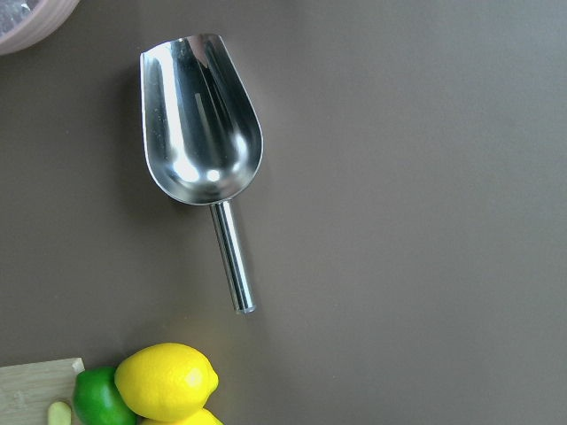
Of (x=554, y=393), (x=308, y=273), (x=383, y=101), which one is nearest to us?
(x=383, y=101)

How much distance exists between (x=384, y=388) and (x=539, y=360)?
0.159 meters

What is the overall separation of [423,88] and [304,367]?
0.953 ft

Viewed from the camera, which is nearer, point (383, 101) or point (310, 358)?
point (383, 101)

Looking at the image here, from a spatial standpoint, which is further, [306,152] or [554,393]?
[554,393]

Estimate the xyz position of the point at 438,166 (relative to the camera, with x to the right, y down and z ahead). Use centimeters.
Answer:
(14.2, -4.2, 37.9)

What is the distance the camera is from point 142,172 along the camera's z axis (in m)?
0.378

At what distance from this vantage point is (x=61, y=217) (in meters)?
0.385

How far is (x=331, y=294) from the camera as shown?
400 millimetres

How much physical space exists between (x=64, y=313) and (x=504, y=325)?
436 millimetres

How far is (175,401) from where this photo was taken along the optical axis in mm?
350

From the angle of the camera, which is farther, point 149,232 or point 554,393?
point 554,393

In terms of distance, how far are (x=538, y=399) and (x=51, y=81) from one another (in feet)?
1.860

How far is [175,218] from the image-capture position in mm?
385

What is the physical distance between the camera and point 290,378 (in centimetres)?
41.6

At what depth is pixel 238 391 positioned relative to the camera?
16.45 inches

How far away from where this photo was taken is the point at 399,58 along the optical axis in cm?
36.2

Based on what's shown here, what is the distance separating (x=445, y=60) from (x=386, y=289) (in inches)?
8.55

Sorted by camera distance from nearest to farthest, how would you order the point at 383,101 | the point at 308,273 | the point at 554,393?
1. the point at 383,101
2. the point at 308,273
3. the point at 554,393

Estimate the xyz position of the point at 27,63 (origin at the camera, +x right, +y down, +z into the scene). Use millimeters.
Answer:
(-226, -130, 359)

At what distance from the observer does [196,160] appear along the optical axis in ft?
1.156

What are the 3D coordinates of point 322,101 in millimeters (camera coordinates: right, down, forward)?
(34, -99, 368)

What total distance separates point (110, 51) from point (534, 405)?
1.773 feet
